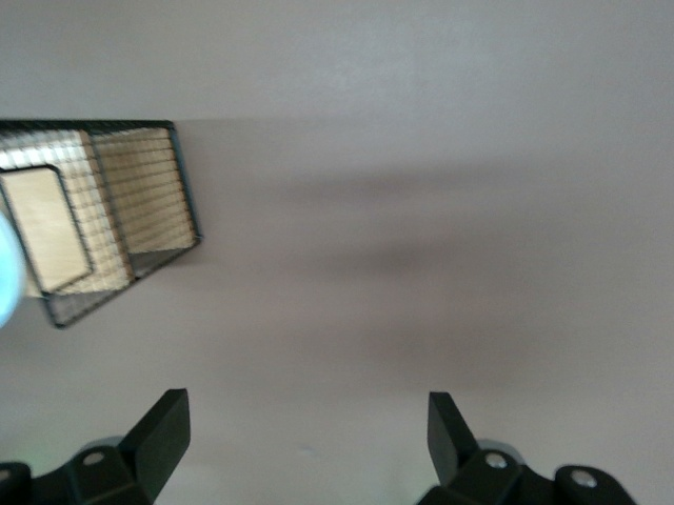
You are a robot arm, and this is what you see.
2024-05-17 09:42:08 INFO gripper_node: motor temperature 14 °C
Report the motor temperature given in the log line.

The motor temperature is 14 °C.

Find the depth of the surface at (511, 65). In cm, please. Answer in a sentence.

Seen from the camera, the surface at (511, 65) lies at a depth of 42.6 cm.

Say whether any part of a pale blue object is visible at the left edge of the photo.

Yes, part of a pale blue object is visible at the left edge.

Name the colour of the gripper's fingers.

The gripper's fingers are black.

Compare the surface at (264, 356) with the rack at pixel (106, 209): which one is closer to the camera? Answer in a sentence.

Comparing how far the surface at (264, 356) and the rack at pixel (106, 209) are from the camera, the nearer is the rack at pixel (106, 209).

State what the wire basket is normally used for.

A wire basket is normally used for holding or storing items.

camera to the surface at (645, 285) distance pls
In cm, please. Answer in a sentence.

Measured from the camera, the surface at (645, 285) is 48.3 cm away.

